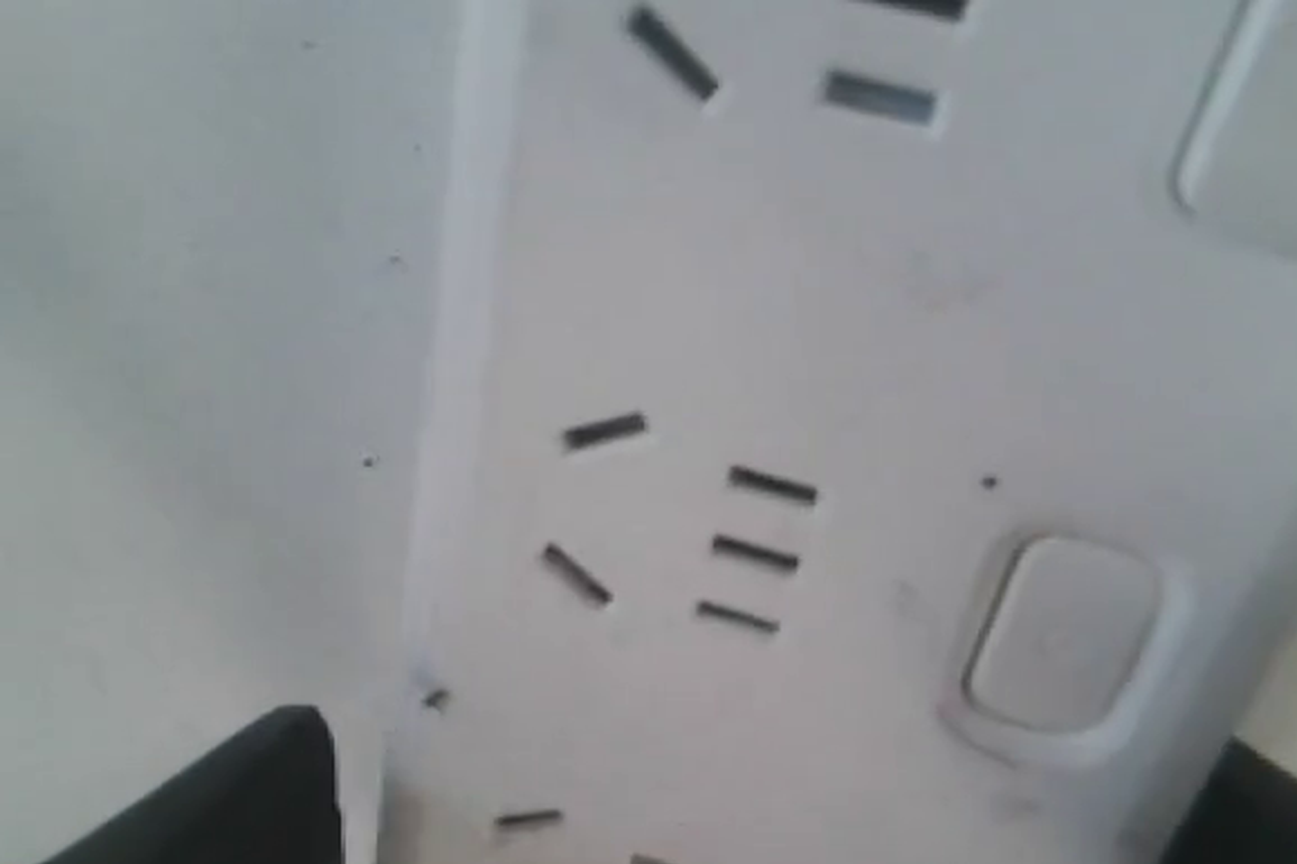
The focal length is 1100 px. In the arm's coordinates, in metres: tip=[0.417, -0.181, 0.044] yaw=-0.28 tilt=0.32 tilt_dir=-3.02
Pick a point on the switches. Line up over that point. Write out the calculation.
Switches: pixel (1062, 636)
Going straight down, the gripper lands at: (729, 783)
Gap right in the picture: about 0.030 m
Gap up in the picture: about 0.035 m
Picture right, in the arm's axes = (cos(yaw), sin(yaw)) = (cos(-0.28), sin(-0.28)) = (0.961, -0.276)
Picture up, in the arm's axes = (-sin(yaw), cos(yaw)) = (0.276, 0.961)
Move = gap right * picture right + gap up * picture up = 0.030 * (0.961, -0.276) + 0.035 * (0.276, 0.961) = (0.038, 0.025) m
Target = tip + move = (0.417, -0.181) + (0.038, 0.025) = (0.455, -0.156) m
Length of the move = sqrt(0.038^2 + 0.025^2) = 0.045 m
Already lined up (within 0.02 m)? 0.045 >= 0.02, so no
